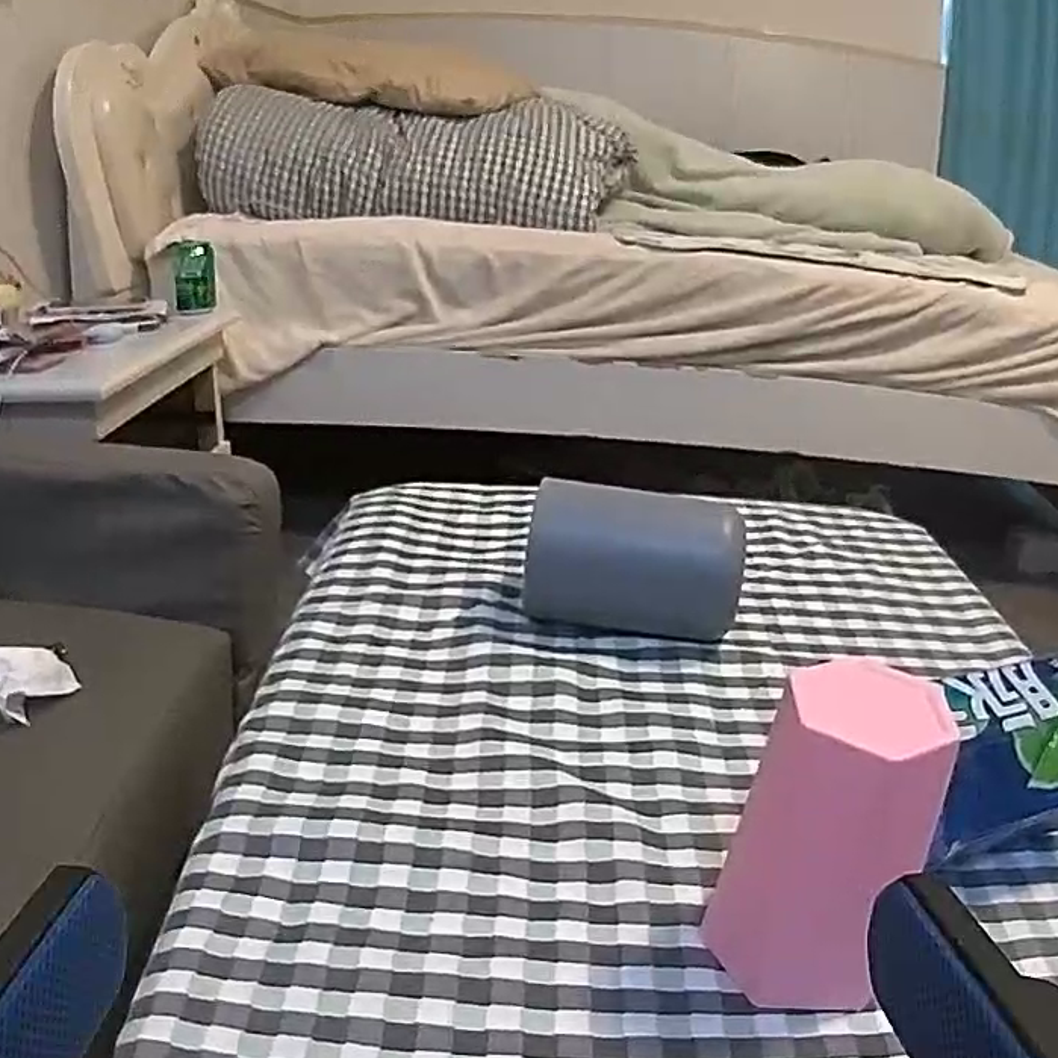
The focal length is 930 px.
What is the longest dimension of the grey cylinder in metres? No need to be exact. Format: JSON
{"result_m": 0.10}
Looking at the picture, what's the actual width of the grey cylinder in metres? No need to be exact. Format: JSON
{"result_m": 0.07}
What's the z-distance of the pink block from the camera in metres? No need to be exact. Format: JSON
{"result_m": 0.23}
Which one is closer up, the bottle at x=1045, y=730 or the grey cylinder? Format: JSON
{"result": "bottle"}
